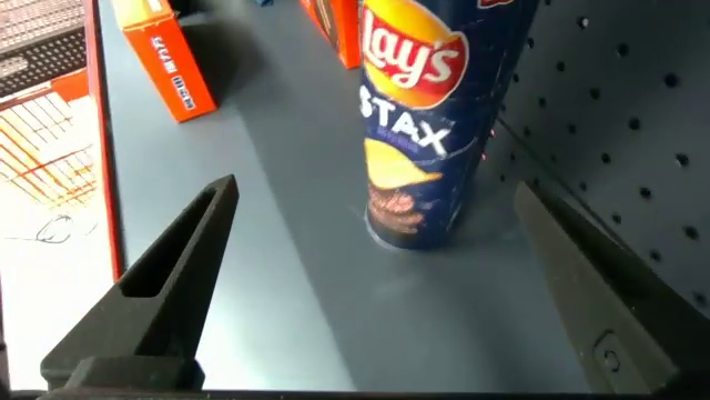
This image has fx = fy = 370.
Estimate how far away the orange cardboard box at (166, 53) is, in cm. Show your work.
Actual size ≈ 4.0 cm
Endpoints: (143, 65), (187, 43)
Size in pixels = sqrt((187 - 143)^2 + (65 - 43)^2) = 49 px
Distance from the camera = focal length * actual size / size in pixels = 370 * 4.0 / 49 = 30.2 cm
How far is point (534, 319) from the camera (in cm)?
25.7
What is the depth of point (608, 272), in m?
0.084
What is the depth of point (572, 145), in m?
0.216
